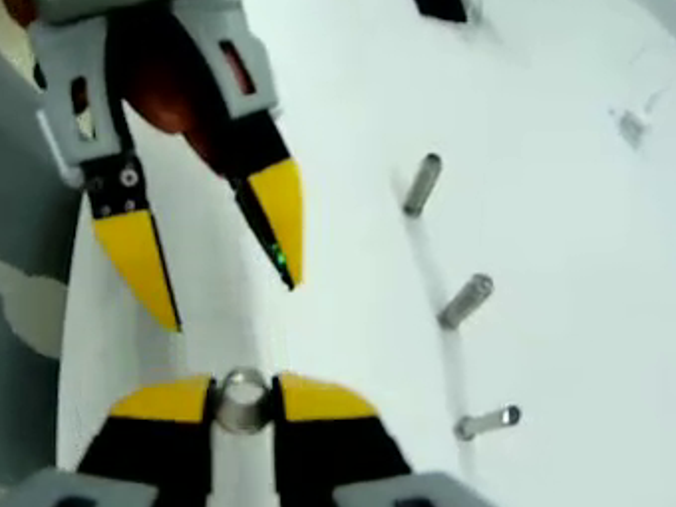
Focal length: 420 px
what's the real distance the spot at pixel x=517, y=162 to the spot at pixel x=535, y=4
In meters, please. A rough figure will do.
Approx. 0.42 m.
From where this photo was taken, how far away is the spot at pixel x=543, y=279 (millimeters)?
Approx. 304 mm.
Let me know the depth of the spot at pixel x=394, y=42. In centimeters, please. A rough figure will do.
Approx. 43 cm.
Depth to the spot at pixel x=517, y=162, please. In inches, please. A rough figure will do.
Approx. 14 in.
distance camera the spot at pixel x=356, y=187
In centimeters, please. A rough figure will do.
Approx. 32 cm.
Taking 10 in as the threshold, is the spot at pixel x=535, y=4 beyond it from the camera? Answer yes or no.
Yes.
